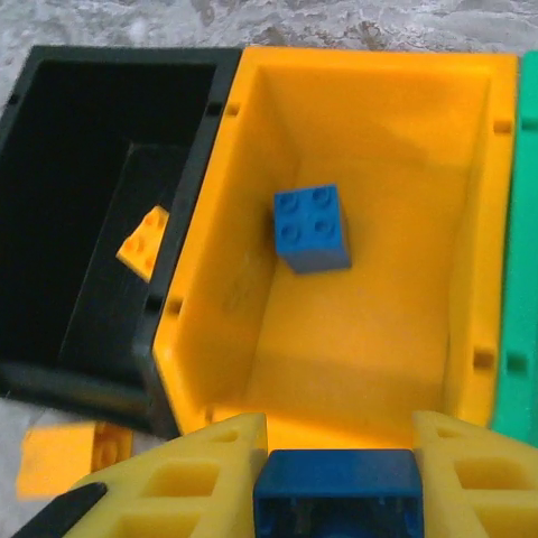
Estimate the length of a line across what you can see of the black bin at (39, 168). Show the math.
Physical span ≈ 18.1 cm
Edge pixels: (58, 408), (118, 50)
Span in the image = √((118 − 58)² + (408 − 50)²) = 363 px
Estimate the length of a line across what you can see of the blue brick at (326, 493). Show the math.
Physical span ≈ 2.5 cm
Edge pixels: (254, 493), (421, 493)
Span in the image = 421 − 254 = 167 px
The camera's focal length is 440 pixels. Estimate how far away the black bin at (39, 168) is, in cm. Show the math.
Depth = focal length × physical span ÷ span in the image = 440 × 18.1 ÷ 363 = 21.9 cm
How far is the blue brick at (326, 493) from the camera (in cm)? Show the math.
Depth = focal length × physical span ÷ span in the image = 440 × 2.5 ÷ 167 = 6.6 cm
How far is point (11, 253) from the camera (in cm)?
22.1
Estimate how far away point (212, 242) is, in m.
0.177
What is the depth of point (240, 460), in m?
0.070
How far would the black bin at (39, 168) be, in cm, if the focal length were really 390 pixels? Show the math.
Depth = focal length × physical span ÷ span in the image = 390 × 18.1 ÷ 363 = 19.4 cm
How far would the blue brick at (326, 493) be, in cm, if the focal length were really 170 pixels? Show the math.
Depth = focal length × physical span ÷ span in the image = 170 × 2.5 ÷ 167 = 2.5 cm
